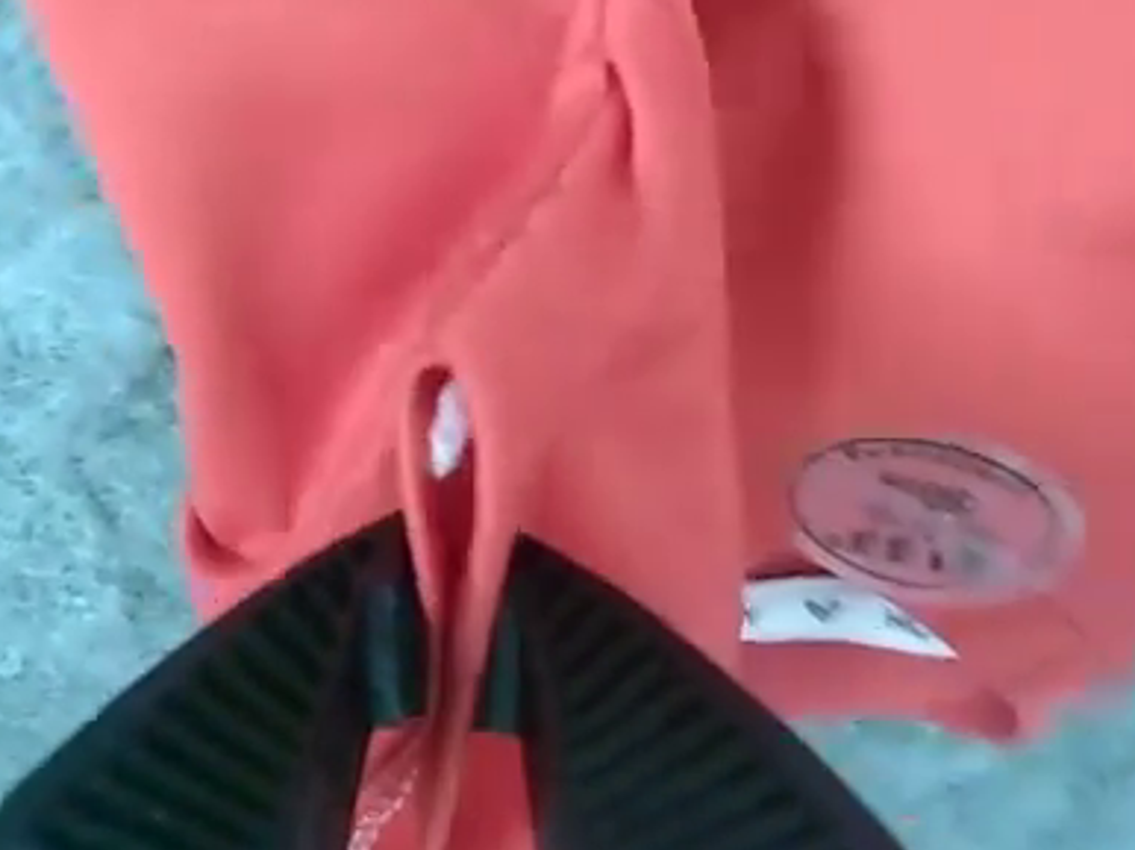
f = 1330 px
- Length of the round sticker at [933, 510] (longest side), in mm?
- Maybe 38 millimeters.
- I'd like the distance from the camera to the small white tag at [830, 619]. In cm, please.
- Around 18.9 centimeters.
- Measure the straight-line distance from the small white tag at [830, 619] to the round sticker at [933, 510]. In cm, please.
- About 2.2 centimeters.
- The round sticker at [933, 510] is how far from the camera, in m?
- It's about 0.180 meters away.
